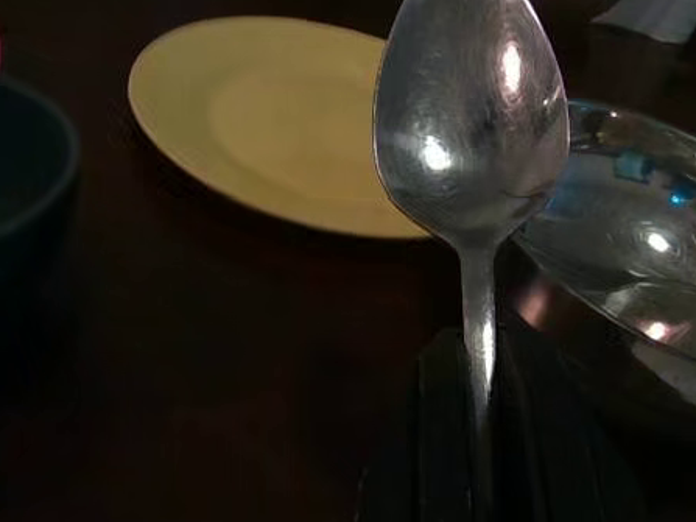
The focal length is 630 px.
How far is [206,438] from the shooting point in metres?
0.192

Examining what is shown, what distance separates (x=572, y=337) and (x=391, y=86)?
97 millimetres

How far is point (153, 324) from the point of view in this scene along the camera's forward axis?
0.220 meters

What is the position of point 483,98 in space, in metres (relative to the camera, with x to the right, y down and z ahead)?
(0.026, -0.031, 0.121)

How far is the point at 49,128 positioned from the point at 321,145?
15.3cm

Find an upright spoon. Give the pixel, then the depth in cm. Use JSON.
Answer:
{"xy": [472, 102], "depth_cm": 12.1}

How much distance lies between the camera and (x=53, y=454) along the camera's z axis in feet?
0.588

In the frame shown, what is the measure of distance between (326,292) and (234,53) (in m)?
0.190

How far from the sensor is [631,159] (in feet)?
0.912

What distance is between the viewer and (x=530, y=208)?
0.119 meters

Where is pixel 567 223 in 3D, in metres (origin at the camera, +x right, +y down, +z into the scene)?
(0.095, -0.016, 0.266)

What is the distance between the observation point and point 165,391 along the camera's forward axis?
20.1 centimetres

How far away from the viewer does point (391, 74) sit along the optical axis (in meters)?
0.129

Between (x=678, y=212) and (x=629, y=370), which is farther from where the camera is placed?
(x=678, y=212)

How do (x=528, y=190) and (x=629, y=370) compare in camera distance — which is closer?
(x=528, y=190)

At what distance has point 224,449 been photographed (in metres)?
0.190

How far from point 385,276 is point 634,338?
112mm

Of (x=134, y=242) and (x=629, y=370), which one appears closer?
(x=629, y=370)
